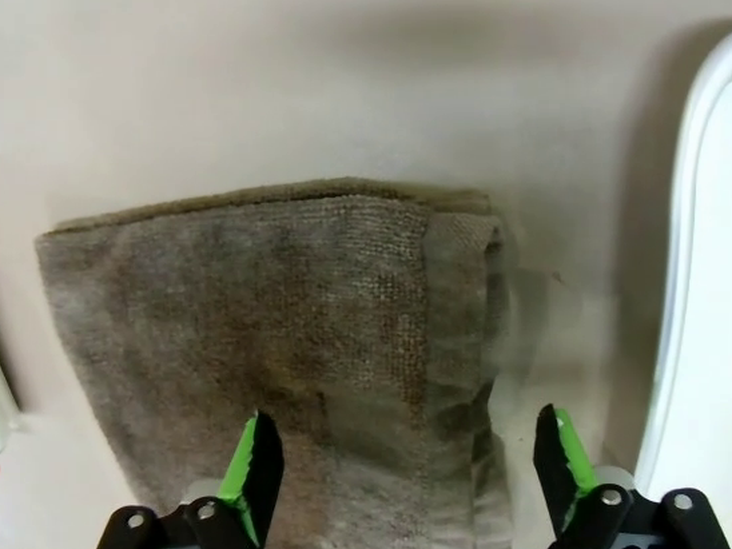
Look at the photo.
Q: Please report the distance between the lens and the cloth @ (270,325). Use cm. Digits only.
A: 15
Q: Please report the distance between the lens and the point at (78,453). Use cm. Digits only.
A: 21
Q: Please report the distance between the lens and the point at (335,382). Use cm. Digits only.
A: 15
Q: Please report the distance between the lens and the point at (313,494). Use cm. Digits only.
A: 17
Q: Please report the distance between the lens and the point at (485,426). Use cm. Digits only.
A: 15
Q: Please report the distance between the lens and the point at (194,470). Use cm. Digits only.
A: 18
